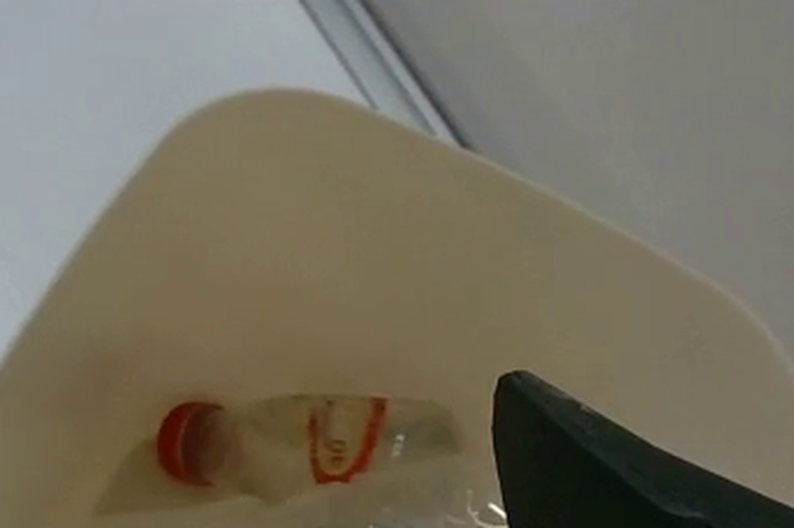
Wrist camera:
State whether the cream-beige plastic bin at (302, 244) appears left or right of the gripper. right
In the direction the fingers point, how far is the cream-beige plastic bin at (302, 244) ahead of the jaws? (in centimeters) 12.3
